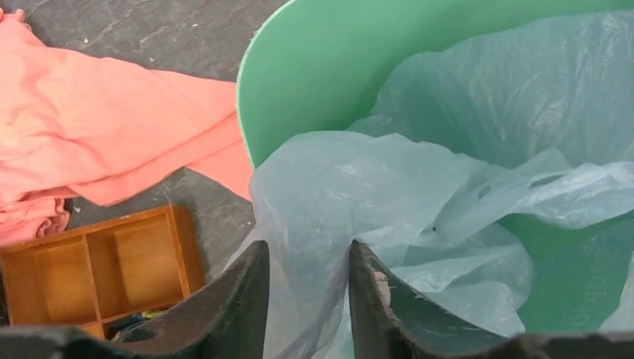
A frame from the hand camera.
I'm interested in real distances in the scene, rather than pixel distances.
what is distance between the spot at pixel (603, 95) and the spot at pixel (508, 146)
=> About 4.7 centimetres.
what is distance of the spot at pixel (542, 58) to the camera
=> About 21.6 centimetres.
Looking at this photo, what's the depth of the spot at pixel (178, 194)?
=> About 44.4 centimetres.
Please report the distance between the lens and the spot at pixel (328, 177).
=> About 15.4 centimetres.
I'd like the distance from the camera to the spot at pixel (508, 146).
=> About 22.7 centimetres.
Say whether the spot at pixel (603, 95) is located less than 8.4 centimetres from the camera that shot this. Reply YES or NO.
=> NO.
